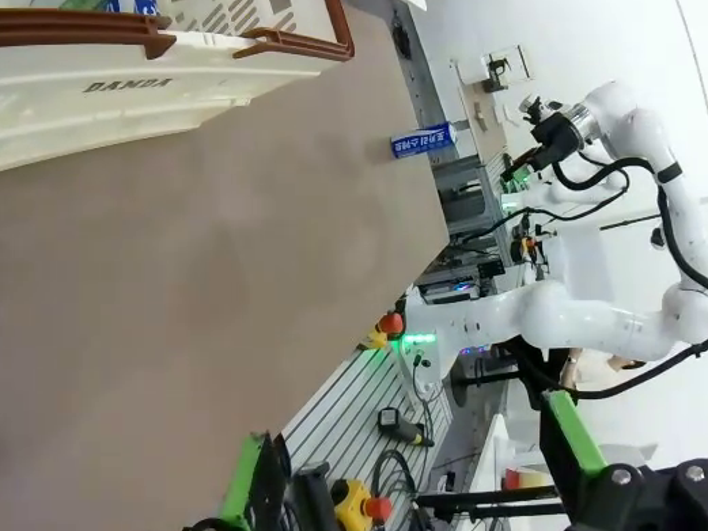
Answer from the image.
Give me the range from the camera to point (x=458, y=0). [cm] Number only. 401
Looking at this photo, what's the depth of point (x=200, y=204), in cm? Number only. 51
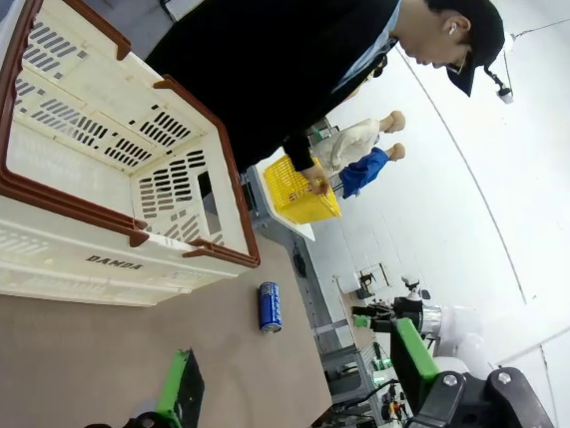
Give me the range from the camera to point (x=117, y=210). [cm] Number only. 55
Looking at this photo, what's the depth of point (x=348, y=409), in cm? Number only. 283
